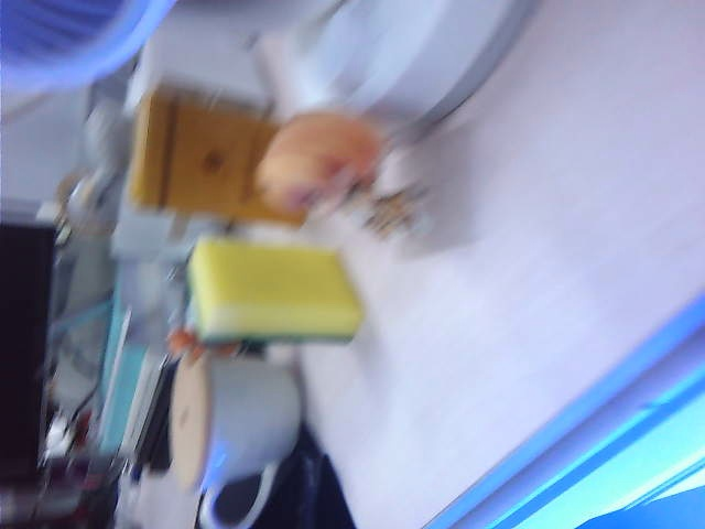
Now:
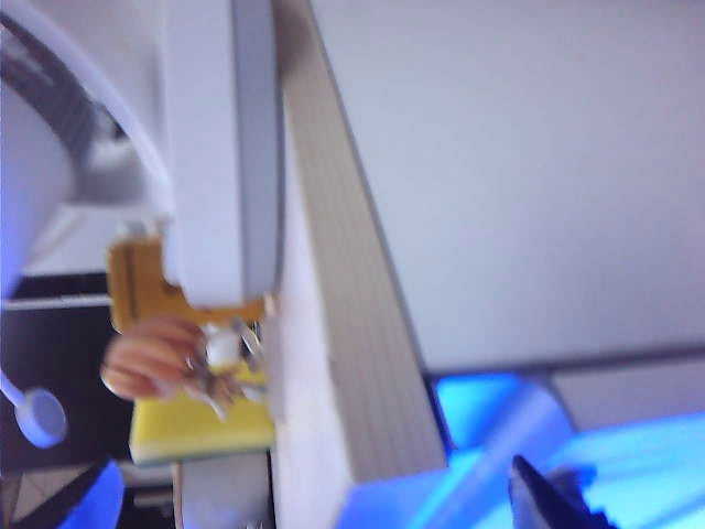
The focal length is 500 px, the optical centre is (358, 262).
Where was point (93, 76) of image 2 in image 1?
out of view
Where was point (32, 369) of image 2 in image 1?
out of view
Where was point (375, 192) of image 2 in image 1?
out of view
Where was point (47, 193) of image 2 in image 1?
out of view
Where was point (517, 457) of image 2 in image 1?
on the gripper
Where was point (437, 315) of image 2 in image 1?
out of view
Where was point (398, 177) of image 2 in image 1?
out of view
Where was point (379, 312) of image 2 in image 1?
out of view
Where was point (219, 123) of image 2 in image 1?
out of view
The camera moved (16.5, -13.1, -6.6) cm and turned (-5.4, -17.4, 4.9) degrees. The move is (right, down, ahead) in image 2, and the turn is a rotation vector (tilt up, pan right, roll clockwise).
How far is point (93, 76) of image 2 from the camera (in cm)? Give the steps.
Match in image 1: out of view, so can't triangulate
Depth by eye ~ 24.3 cm
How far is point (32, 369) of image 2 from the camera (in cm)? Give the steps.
Match in image 1: out of view, so can't triangulate
Depth by eye ~ 74.8 cm
